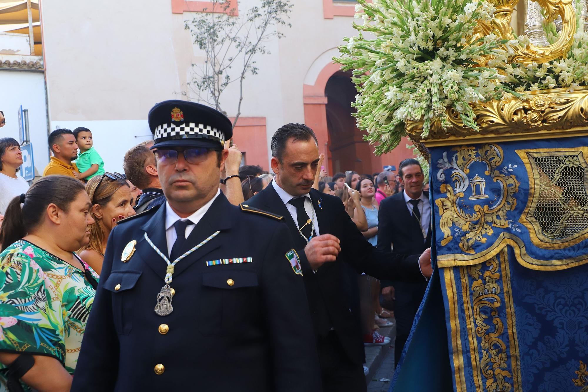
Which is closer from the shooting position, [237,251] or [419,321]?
[237,251]

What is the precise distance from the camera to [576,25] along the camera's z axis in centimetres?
288

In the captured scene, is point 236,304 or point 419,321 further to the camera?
point 419,321

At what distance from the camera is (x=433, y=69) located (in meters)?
2.65

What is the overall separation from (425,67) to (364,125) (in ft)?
1.57

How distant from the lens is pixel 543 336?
8.86 feet

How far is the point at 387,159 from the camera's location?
1870 cm

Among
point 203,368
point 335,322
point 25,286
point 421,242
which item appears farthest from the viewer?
point 421,242

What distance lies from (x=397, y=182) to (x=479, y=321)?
8698 mm

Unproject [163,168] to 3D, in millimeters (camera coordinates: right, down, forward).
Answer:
(-499, -105, 2195)

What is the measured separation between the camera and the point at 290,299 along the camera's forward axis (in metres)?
2.07

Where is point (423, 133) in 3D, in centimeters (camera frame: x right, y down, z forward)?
(60, -29, 268)

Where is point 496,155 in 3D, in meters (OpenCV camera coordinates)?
(0.98, -0.19, 2.78)

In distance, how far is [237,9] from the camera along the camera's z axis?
1734 centimetres

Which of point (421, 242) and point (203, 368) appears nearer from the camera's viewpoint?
point (203, 368)

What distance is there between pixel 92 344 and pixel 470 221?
1795 mm

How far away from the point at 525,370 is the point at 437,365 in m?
0.47

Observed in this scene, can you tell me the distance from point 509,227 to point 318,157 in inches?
49.6

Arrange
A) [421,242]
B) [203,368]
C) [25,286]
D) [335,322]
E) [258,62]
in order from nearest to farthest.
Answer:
[203,368]
[25,286]
[335,322]
[421,242]
[258,62]

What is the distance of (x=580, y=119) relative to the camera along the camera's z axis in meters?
2.68

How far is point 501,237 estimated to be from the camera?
9.05 ft

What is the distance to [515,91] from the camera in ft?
9.15

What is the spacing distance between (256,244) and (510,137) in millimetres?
1416
